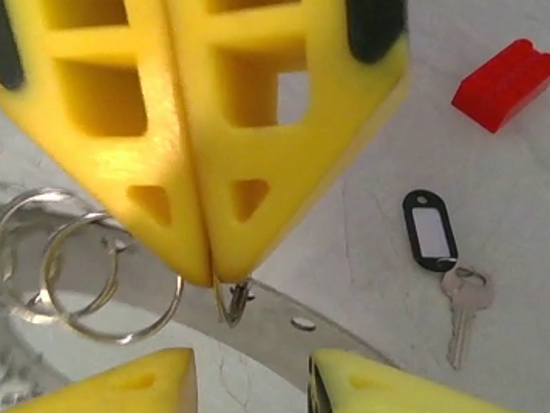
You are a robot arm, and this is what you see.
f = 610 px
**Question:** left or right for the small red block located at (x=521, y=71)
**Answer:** right

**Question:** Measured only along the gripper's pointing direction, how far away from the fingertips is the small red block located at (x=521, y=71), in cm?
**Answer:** 27.6

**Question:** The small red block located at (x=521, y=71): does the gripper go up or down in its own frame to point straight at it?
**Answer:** down

